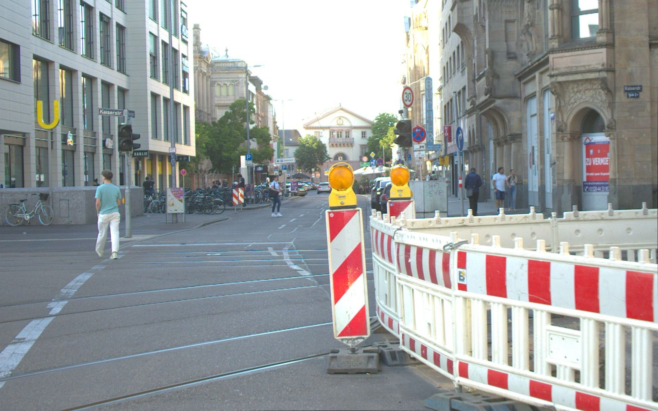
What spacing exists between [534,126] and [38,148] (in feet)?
84.7

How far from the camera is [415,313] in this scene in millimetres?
9316

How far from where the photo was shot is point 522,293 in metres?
7.02

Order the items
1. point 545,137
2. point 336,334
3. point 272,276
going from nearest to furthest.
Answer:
point 336,334
point 272,276
point 545,137

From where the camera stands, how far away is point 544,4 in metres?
41.2

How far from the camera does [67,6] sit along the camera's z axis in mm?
63878

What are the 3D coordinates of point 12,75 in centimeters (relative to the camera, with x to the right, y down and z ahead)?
(-1325, -527, 4945)

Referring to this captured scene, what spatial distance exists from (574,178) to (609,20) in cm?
492

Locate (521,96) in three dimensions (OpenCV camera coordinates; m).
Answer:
(7.65, -4.09, 46.09)

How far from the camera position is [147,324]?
39.4ft

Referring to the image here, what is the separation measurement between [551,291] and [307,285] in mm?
9290

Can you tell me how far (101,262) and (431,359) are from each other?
12.7 metres

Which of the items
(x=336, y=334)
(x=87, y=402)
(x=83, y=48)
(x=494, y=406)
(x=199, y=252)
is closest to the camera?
(x=494, y=406)

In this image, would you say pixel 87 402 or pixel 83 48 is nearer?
pixel 87 402

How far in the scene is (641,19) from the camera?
34353 mm

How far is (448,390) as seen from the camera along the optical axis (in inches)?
319

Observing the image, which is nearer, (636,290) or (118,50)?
(636,290)

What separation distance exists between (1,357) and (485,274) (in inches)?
185

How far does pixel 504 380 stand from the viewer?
710cm

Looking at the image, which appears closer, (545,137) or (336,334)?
(336,334)

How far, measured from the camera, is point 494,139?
60397 millimetres

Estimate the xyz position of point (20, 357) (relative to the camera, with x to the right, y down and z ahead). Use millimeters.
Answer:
(-2622, 1326, 10038)

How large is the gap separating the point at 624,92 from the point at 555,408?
29.0m
